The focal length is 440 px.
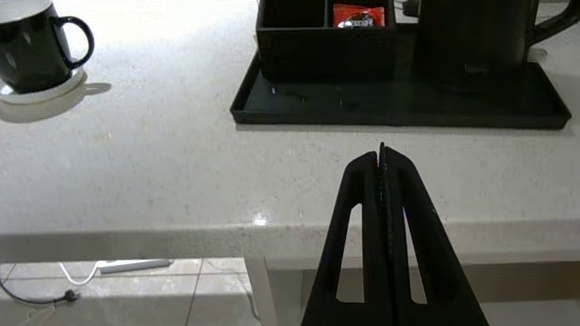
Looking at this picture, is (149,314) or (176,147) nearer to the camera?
(176,147)

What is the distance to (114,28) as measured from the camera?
68.9 centimetres

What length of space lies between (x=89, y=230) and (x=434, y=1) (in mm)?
402

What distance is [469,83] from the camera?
1.571ft

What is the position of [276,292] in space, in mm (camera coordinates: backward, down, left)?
(-406, 121, 12)

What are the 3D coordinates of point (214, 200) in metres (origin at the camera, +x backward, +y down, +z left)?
(-0.383, 0.033, 0.063)

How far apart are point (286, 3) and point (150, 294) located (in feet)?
3.482

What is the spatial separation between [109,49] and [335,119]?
362 millimetres

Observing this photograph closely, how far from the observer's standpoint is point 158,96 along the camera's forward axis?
20.66 inches

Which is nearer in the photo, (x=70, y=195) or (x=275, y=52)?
(x=70, y=195)

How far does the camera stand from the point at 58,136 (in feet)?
1.562

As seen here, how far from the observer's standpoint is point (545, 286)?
2.298 feet

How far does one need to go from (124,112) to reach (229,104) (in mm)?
113

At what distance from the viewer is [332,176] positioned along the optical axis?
39.5 centimetres

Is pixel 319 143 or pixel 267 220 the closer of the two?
pixel 267 220

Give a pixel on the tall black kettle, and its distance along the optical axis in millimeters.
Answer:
(484, 3), 426 millimeters

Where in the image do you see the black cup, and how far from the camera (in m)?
[20,40], 0.501 m

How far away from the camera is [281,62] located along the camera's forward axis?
0.529 metres

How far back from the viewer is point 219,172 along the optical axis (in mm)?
410
